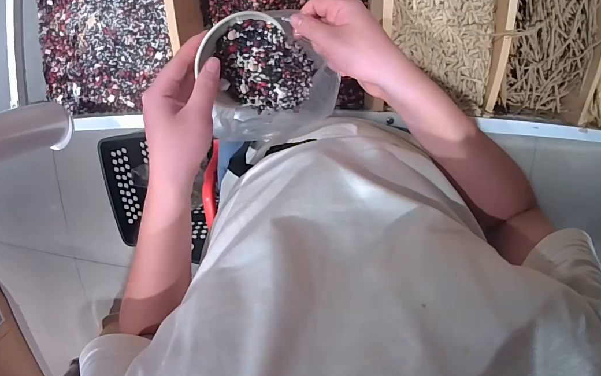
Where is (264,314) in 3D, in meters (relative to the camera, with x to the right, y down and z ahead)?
(-0.024, 0.090, 0.241)

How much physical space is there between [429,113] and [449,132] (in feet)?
0.096

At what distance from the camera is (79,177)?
1.461m

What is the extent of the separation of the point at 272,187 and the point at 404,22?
343 millimetres

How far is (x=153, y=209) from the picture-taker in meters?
0.339

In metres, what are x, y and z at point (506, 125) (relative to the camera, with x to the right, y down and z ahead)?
(0.364, -0.102, 0.536)

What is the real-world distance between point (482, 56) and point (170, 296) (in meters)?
0.564

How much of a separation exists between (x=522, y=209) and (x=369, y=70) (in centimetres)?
23.9

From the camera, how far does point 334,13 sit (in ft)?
1.104

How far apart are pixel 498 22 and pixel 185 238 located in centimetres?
54.6

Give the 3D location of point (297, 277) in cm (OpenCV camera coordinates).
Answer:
(-0.1, 6.8, 26.2)

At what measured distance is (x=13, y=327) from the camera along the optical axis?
70.04 inches

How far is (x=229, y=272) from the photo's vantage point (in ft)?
0.934

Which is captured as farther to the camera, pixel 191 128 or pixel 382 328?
pixel 191 128

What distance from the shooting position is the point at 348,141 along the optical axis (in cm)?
36.2

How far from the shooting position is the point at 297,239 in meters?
0.286

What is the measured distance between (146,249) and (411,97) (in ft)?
1.037

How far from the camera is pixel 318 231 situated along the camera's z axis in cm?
29.4

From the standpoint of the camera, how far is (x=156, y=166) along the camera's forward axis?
1.075 ft
